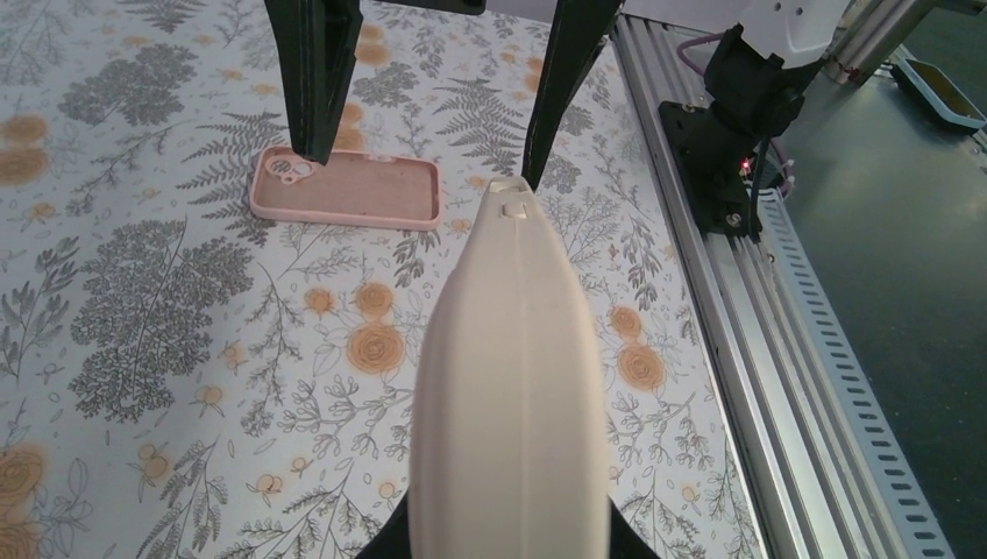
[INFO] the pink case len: 155 mm
